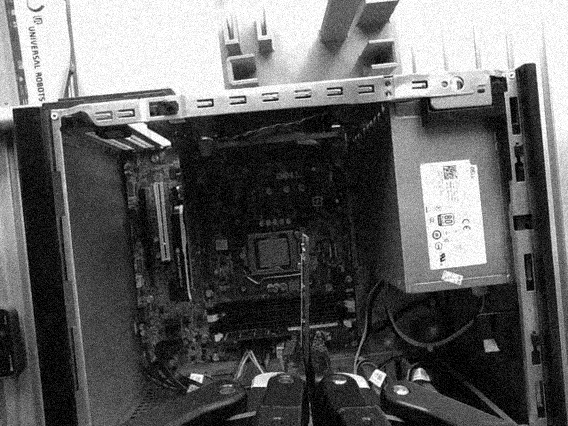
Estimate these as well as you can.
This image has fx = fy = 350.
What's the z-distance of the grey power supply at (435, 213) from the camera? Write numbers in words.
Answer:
twenty-six centimetres
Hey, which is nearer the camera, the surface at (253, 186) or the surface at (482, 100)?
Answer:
the surface at (482, 100)
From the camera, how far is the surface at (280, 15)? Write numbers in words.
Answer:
forty centimetres
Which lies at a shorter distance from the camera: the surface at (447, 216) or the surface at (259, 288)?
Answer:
the surface at (447, 216)
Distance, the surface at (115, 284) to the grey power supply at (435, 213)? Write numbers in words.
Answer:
thirty centimetres
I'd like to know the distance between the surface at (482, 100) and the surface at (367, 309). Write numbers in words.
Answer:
twenty-four centimetres
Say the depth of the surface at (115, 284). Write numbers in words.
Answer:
thirty-five centimetres
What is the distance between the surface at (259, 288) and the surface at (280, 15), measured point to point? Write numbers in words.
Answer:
thirty-one centimetres
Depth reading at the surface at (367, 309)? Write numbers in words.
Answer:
thirty-nine centimetres
